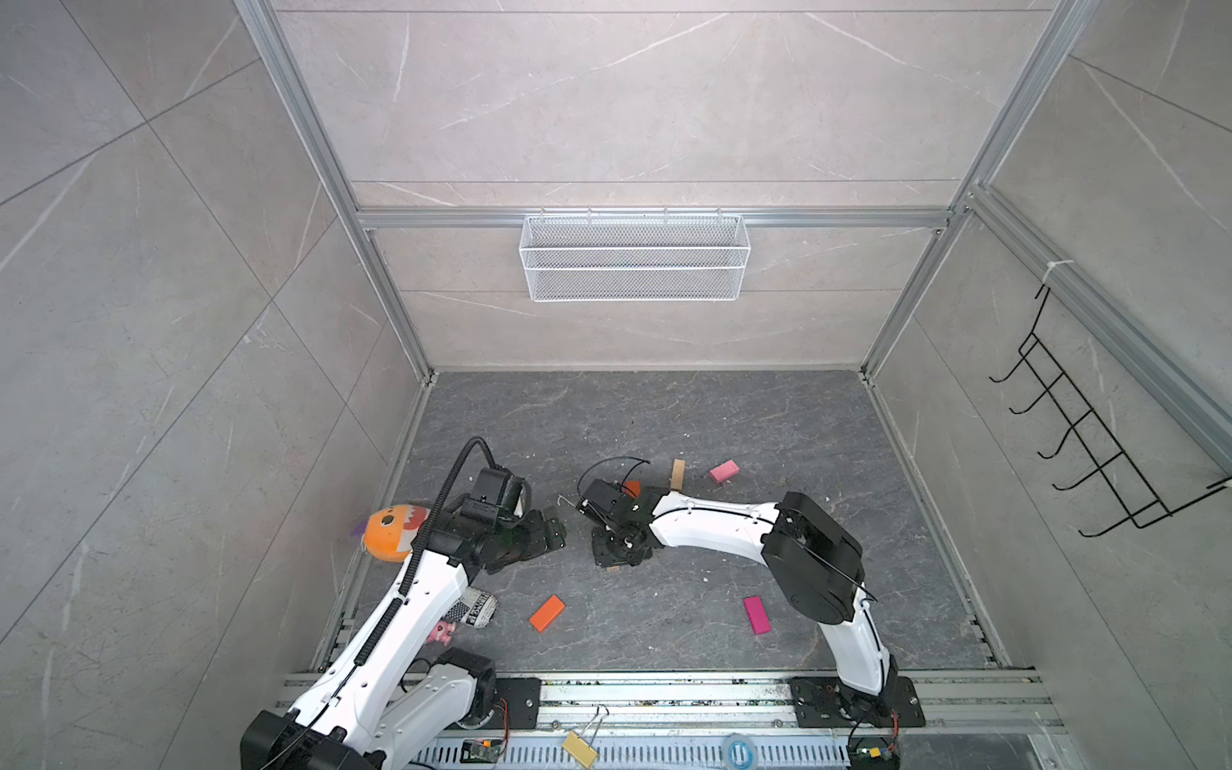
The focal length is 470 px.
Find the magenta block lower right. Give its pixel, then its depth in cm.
(760, 624), 83.0 cm
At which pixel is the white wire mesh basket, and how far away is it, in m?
(583, 264), 1.022 m
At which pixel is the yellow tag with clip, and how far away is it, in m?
(573, 740), 0.713 m
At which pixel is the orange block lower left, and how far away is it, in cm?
(549, 611), 83.9 cm
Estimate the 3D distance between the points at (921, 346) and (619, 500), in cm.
81.9
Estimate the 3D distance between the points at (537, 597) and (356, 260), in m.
0.78
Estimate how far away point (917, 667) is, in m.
0.79
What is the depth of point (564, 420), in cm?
112.9
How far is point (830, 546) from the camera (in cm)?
54.2
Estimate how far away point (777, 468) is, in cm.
104.1
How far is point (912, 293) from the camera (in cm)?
106.4
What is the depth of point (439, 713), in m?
0.57
